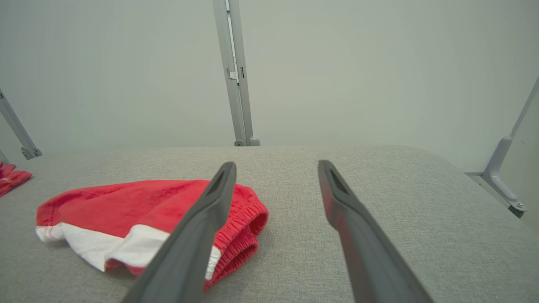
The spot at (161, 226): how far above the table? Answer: 77 mm
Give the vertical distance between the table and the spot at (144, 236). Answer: 76 mm
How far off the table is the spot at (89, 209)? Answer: 46 mm
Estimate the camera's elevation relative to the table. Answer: 220 mm
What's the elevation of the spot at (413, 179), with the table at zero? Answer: 0 mm
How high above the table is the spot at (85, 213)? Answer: 44 mm
